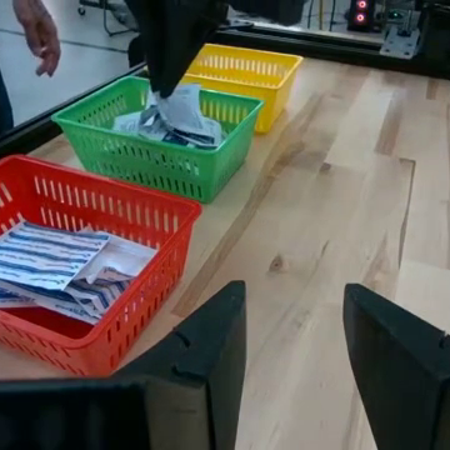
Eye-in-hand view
From the viewpoint of someone looking out from the camera, is the red basket near <46, 194> on their right or left?
1) left 2) right
1
If one sentence says the red basket near <46, 194> is not left of centre and another says the red basket near <46, 194> is not right of centre, which sentence is correct, the first or the second?
1) the first 2) the second
2
